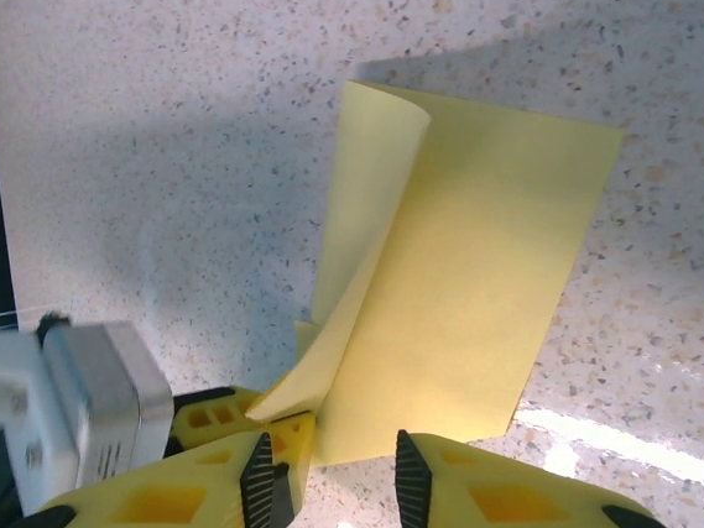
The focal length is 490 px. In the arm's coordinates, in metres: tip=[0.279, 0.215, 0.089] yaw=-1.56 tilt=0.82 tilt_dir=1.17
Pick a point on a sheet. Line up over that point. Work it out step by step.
Sheet: pixel (463, 285)
Where the gripper would land: (518, 353)
Offset right in the image ≈ -0.020 m
Offset up in the image ≈ 0.020 m
Image right, in the arm's axes = (cos(yaw), sin(yaw)) = (cos(-1.56), sin(-1.56)) = (0.011, -1.000)
Image up, in the arm's axes = (-sin(yaw), cos(yaw)) = (1.000, 0.011)
Move = offset right · image right + offset up · image up = -0.020 · (0.011, -1.000) + 0.020 · (1.000, 0.011) = (0.020, 0.020) m
New position = tip + move = (0.279, 0.215) + (0.020, 0.020) = (0.299, 0.235) m
Distance to move = √(0.020² + 0.020²) = 0.028 m
Lined up before moving (within 0.02 m)? 0.028 ≥ 0.02, so no
